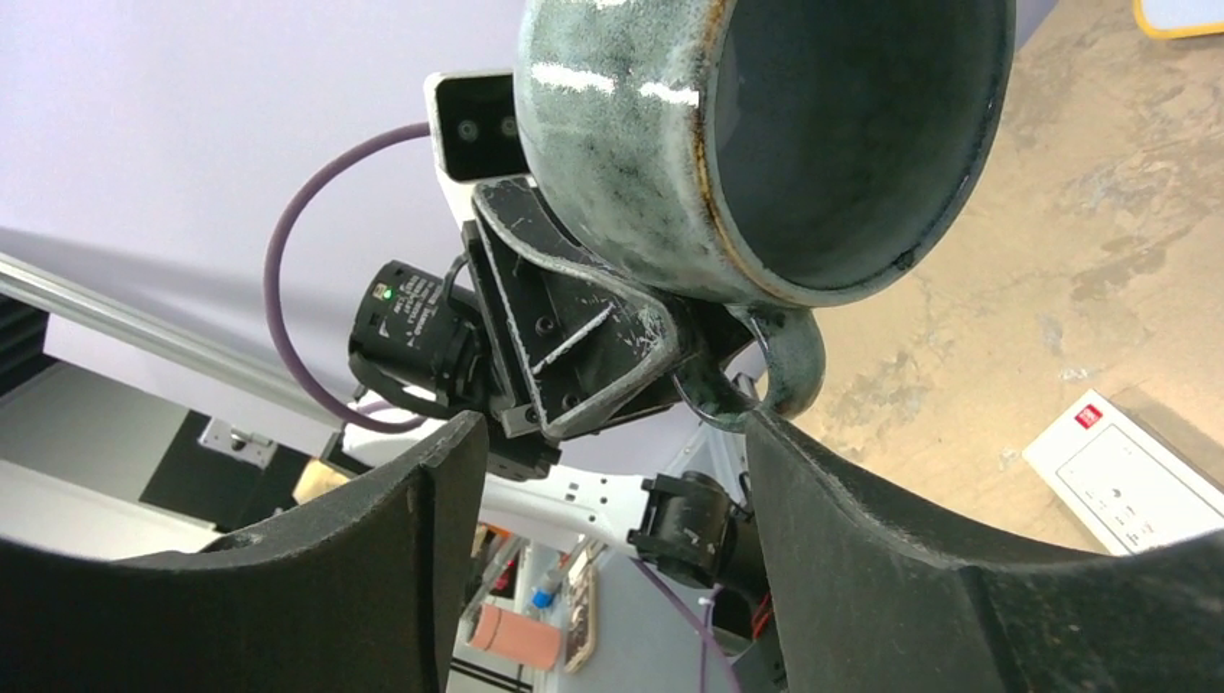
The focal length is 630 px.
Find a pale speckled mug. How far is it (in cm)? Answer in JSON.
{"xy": [758, 133], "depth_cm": 18.1}
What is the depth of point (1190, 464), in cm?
30.4
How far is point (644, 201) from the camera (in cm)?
12.3
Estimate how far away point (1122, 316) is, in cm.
39.8
